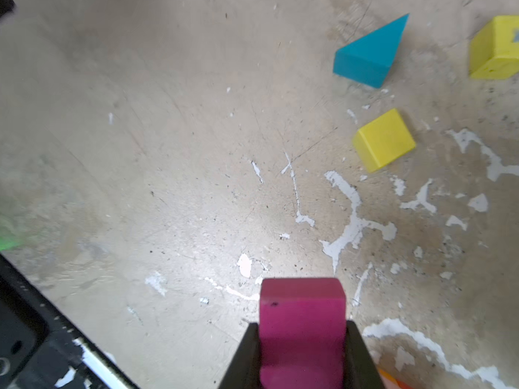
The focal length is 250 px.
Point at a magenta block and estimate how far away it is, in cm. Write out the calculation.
Position in the image: (303, 305)
Opposite edges: (260, 348), (343, 348)
Apparent size = 343 - 260 = 83 px
True size ≈ 2.7 cm
Depth = focal length * true size / apparent size = 250 * 2.7 / 83 = 8.1 cm
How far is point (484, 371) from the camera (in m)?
0.191
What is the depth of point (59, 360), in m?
0.205
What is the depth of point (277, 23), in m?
0.210
